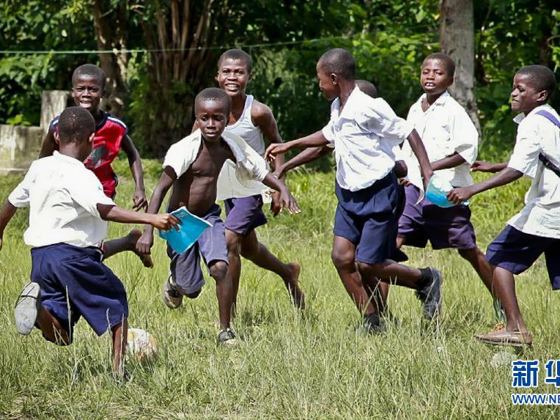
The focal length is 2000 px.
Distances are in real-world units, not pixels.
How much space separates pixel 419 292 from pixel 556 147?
2.49m

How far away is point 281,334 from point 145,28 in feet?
57.3

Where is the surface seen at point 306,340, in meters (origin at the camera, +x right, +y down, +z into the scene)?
(0.14, 0.72, 11.10)

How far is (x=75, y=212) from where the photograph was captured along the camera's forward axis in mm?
9985

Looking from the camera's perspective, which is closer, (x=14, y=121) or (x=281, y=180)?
(x=281, y=180)

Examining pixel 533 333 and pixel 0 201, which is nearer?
pixel 533 333

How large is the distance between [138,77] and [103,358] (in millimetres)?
20618

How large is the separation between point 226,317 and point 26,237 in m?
2.29

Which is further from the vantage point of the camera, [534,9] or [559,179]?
[534,9]

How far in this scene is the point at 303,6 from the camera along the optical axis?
1162 inches

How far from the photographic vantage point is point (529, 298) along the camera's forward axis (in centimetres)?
1431

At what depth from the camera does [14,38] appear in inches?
1328

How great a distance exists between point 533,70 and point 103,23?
17708 mm

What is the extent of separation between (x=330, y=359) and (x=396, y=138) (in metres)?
2.39

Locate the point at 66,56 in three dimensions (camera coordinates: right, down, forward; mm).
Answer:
(-3380, -2435, 31717)

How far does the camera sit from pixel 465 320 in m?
13.3

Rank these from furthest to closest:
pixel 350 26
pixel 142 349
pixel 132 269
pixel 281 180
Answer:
pixel 350 26 → pixel 132 269 → pixel 281 180 → pixel 142 349

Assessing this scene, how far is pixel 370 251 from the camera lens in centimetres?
1232

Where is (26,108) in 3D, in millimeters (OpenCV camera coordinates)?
(-4386, -1747, 34632)

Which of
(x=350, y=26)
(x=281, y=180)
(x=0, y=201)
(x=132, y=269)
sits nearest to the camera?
(x=281, y=180)

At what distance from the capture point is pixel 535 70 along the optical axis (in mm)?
11558

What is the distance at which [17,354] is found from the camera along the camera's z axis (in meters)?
10.3

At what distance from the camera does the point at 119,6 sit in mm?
28692
